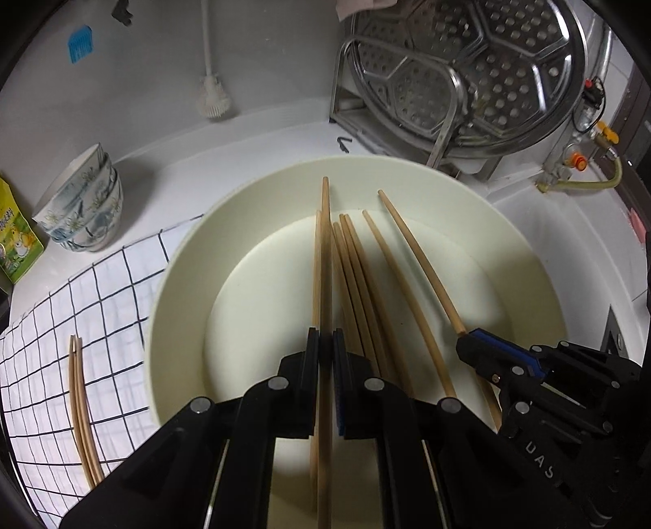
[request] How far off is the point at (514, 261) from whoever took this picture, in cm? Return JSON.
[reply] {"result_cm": 17.9}
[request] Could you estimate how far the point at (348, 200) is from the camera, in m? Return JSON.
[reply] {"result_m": 0.219}
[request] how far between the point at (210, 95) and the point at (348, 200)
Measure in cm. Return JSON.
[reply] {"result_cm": 23.9}
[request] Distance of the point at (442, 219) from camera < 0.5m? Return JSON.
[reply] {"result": true}
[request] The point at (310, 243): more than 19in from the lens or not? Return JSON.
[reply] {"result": false}
